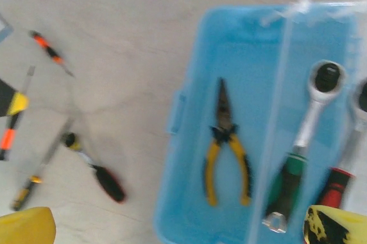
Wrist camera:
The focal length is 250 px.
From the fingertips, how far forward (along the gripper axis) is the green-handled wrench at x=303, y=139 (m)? 0.120 m
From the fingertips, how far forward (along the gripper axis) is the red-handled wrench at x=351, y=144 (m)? 0.108 m
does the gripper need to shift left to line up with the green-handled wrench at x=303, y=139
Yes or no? no
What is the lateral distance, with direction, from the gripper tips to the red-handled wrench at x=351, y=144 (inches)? right: 5.6 in
